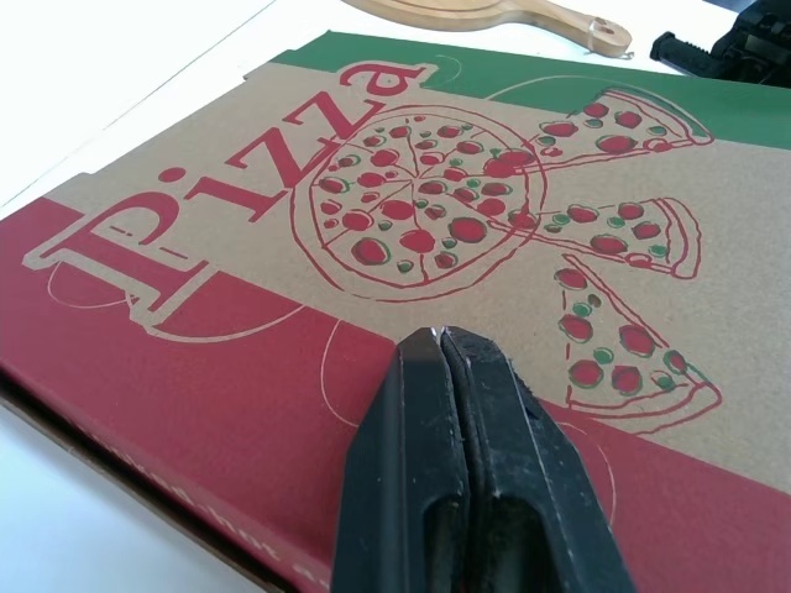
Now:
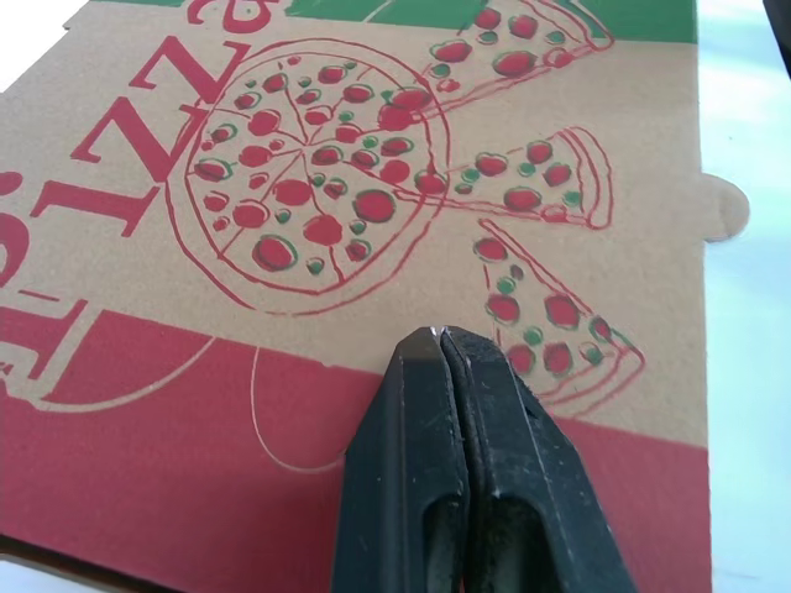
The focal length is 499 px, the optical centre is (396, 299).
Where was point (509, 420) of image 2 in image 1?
on the gripper
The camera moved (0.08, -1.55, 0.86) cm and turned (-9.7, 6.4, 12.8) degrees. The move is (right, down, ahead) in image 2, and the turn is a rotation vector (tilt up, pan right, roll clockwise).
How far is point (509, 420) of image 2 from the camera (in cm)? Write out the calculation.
Same point in image 1: it moves with the camera, so can't triangulate
Depth by eye ≈ 6.6 cm
